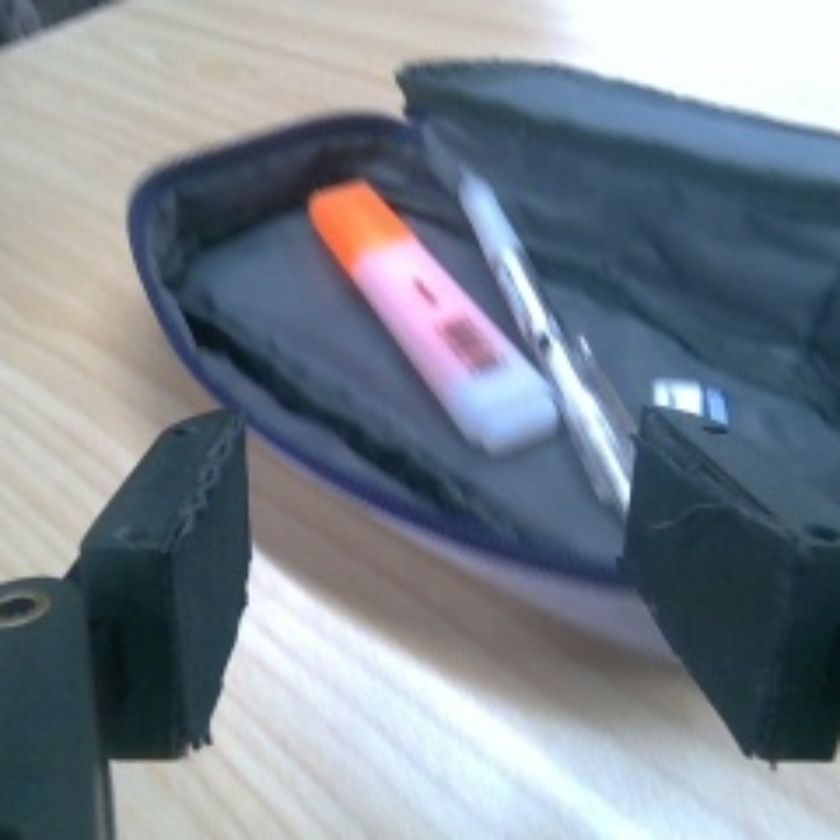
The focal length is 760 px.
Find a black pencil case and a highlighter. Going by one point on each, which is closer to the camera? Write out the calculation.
Black pencil case: pixel (729, 232), depth ~ 21.4 cm
Highlighter: pixel (495, 393), depth ~ 19.3 cm
Comparison: 19.3 < 21.4
Answer: highlighter
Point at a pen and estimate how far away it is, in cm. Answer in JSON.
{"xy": [596, 418], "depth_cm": 19.2}
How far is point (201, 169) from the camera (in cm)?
24.6
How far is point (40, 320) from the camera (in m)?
0.268
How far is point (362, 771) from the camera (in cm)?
15.3
